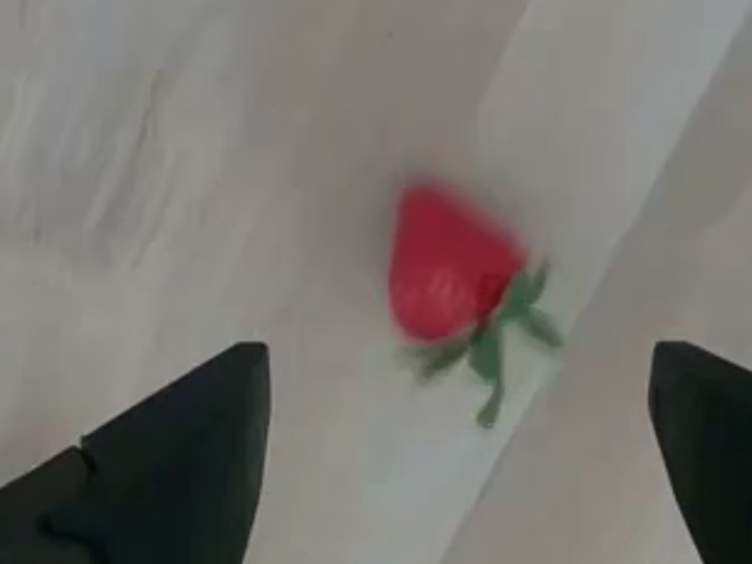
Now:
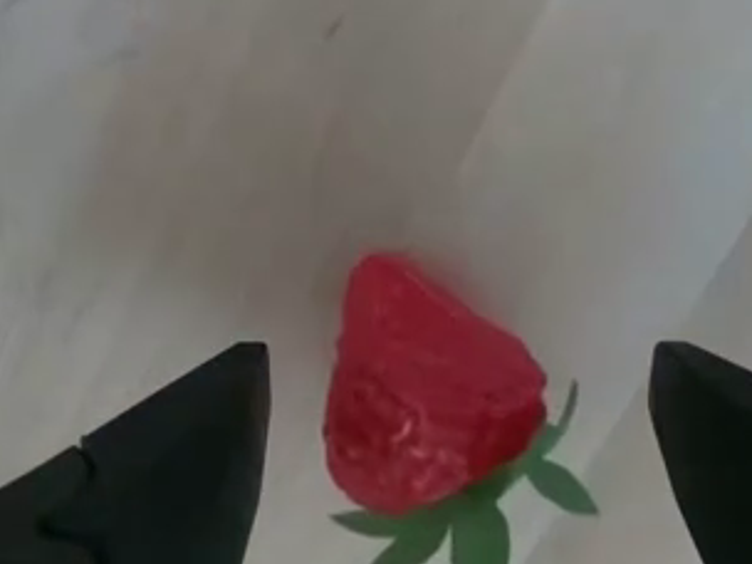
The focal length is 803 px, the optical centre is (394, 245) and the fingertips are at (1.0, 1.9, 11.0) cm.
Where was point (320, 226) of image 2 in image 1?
[386, 149]
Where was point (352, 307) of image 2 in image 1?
[403, 217]
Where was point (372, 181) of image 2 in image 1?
[418, 122]
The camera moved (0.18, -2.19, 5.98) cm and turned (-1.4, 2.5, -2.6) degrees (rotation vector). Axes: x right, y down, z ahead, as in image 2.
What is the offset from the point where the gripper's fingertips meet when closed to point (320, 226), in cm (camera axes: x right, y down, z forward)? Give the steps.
Same point in image 1: (386, 149)
Lens distortion: small
With the camera's turn undone = (386, 149) rotated by (1.4, -2.5, 2.6) degrees = (356, 128)
Parallax in y = 128 - 226 = -98 px
Pixels from centre = 128 - 245 = -117 px
Depth = (focal length * move down - pixels from centre * move ahead) / parallax = (803 * (-2.19) - (-117) * 5.98) / (-98) = (-1758.57 - (-699.66)) / (-98) = -1058.91 / (-98) = 10.8 cm
Right of the camera = (x - centre x) * depth / focal length = (320 - 394) * 10.8 / 803 = -1.0 cm
Down from the camera = (y - centre y) * depth / focal length = (226 - 245) * 10.8 / 803 = -0.3 cm
Offset = (right, down, depth) - fingertips = (-1.0, -0.3, 10.8) - (1.0, 1.9, 11.0) = (-2.0, -2.2, -0.2) cm
Between the fingers? no
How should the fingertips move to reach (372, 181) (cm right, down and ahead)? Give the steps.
Same point in image 1: (418, 122)
Lens distortion: small
With the camera's turn undone = (418, 122) rotated by (1.4, -2.5, 2.6) degrees = (389, 102)
Parallax in y = 102 - 181 = -79 px
Pixels from centre = 102 - 245 = -143 px
Depth = (focal length * move down - pixels from centre * move ahead) / parallax = (803 * (-2.19) - (-143) * 5.98) / (-79) = (-1758.57 - (-855.14)) / (-79) = -903.43 / (-79) = 11.4 cm
Right of the camera = (x - centre x) * depth / focal length = (372 - 394) * 11.4 / 803 = -0.3 cm
Down from the camera = (y - centre y) * depth / focal length = (181 - 245) * 11.4 / 803 = -0.9 cm
Offset = (right, down, depth) - fingertips = (-0.3, -0.9, 11.4) - (1.0, 1.9, 11.0) = (-1.3, -2.8, 0.4) cm
Between the fingers? no
